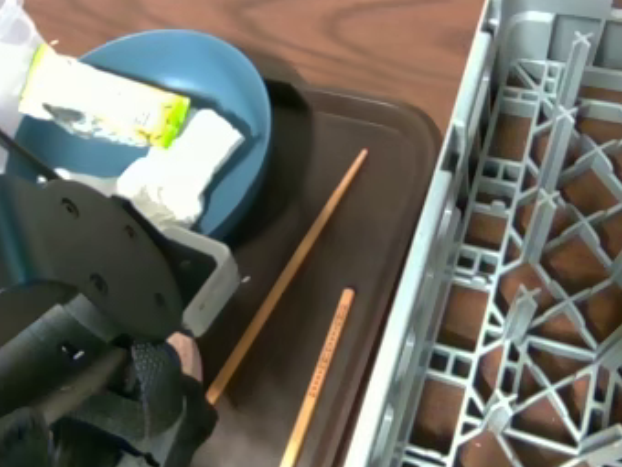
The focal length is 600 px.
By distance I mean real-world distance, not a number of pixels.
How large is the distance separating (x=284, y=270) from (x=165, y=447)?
7.33 inches

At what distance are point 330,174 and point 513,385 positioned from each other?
0.632 feet

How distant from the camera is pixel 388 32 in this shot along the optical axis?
0.485 m

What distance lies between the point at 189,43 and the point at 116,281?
0.329 metres

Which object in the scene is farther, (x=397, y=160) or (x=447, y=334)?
(x=397, y=160)

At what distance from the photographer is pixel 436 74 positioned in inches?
17.99

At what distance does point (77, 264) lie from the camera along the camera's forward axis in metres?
0.158

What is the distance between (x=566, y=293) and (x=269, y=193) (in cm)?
21.4

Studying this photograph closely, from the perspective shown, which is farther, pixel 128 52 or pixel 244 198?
pixel 128 52

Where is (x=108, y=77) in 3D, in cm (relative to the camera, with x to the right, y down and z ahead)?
(-15.2, -11.8, 45.6)

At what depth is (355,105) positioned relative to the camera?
17.75 inches

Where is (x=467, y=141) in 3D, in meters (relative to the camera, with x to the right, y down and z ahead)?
(0.091, -0.053, 0.340)

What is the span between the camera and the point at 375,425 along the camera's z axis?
0.264 metres

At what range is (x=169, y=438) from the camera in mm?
238

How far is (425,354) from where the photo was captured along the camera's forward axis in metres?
0.338

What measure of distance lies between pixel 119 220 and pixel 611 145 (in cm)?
32.3

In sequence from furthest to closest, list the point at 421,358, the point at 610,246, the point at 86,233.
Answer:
the point at 610,246
the point at 421,358
the point at 86,233

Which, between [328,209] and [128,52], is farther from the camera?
[128,52]

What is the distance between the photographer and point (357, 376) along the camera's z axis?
1.202ft

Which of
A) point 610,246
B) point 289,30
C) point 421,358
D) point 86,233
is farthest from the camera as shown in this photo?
point 289,30

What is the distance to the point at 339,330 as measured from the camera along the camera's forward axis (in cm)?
38.0

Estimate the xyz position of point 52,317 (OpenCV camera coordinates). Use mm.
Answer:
(-67, 22, 156)

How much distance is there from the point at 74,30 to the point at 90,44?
0.030m
